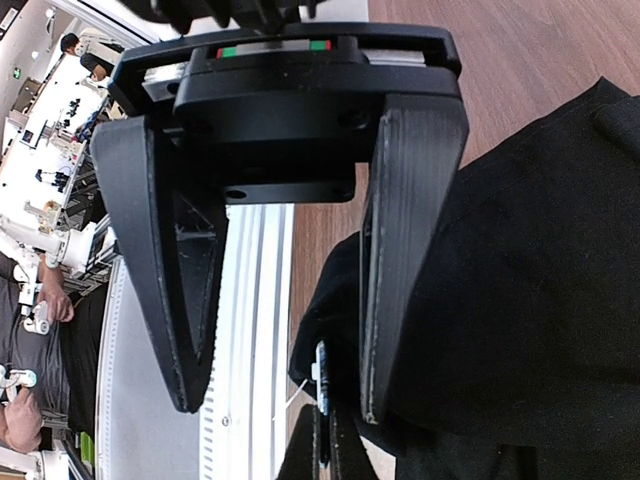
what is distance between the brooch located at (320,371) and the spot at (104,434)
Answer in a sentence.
Measured point to point, the brooch located at (320,371) and the spot at (104,434) are 0.669 m apart.
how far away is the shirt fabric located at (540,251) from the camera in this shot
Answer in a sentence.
From the viewpoint of this photo, the shirt fabric located at (540,251) is 0.168 m away.
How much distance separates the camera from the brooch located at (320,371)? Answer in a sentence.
The camera is separated from the brooch located at (320,371) by 0.098 m.
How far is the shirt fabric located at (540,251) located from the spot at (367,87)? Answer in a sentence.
The distance separating the shirt fabric located at (540,251) and the spot at (367,87) is roughly 0.154 m.
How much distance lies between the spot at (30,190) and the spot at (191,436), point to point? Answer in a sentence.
As the crow flies, the spot at (30,190) to the spot at (191,436) is 3.753 m.
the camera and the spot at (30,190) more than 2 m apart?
yes
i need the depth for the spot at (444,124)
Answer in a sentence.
The spot at (444,124) has a depth from the camera of 0.071 m.
